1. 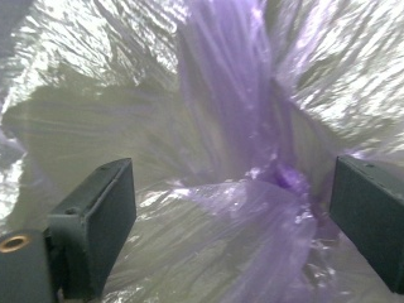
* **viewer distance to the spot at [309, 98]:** 12 cm.
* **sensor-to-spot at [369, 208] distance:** 8 cm.
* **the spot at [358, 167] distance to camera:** 8 cm.
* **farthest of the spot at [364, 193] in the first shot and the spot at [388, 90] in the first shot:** The spot at [388, 90] in the first shot.
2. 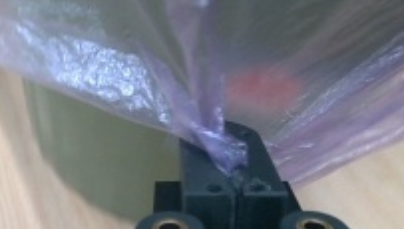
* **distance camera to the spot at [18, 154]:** 22 cm.
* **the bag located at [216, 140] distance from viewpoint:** 10 cm.
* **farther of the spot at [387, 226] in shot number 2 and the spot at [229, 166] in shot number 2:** The spot at [387, 226] in shot number 2.
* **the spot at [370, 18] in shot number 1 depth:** 10 cm.
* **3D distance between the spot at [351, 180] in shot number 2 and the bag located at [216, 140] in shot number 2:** 19 cm.
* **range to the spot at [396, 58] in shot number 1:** 11 cm.
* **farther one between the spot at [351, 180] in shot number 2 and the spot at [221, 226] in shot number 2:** The spot at [351, 180] in shot number 2.
